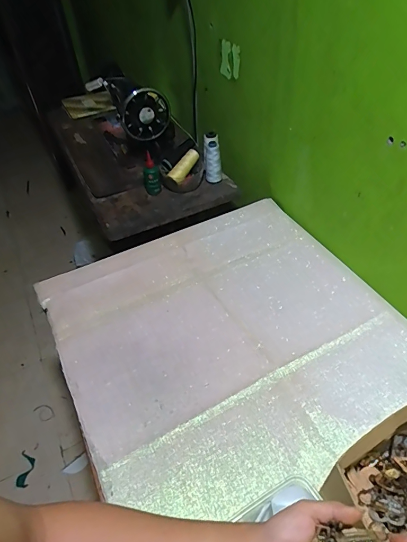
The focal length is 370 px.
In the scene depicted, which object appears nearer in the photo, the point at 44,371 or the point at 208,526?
the point at 208,526

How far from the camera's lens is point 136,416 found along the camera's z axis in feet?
1.988

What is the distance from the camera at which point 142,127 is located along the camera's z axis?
104.4 cm

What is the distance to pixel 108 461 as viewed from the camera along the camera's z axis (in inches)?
22.10

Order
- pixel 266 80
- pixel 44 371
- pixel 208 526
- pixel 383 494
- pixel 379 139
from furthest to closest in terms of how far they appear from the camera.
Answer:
pixel 44 371 > pixel 266 80 > pixel 379 139 > pixel 383 494 > pixel 208 526

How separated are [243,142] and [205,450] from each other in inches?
31.79

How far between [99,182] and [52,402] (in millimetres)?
861

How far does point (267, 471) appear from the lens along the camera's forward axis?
538 mm

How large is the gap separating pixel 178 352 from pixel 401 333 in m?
0.412

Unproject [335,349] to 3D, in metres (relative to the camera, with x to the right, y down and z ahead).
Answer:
(0.238, 0.142, 0.673)

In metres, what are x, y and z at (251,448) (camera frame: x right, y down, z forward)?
(0.073, 0.267, 0.562)

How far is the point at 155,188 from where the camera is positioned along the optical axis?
104.5cm

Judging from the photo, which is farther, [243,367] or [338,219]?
[338,219]

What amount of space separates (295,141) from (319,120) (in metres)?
0.095

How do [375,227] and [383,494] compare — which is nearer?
[383,494]

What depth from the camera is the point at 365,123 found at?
0.636 meters

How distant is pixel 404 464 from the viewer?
51.4 centimetres

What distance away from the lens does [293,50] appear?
75.6cm

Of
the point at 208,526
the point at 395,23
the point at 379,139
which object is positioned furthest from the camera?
the point at 379,139

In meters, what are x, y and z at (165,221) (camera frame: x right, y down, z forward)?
(-0.100, -0.131, 0.988)

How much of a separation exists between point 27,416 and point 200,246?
1.025 metres

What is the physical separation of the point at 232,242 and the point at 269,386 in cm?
36.2

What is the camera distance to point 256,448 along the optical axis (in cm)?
56.1
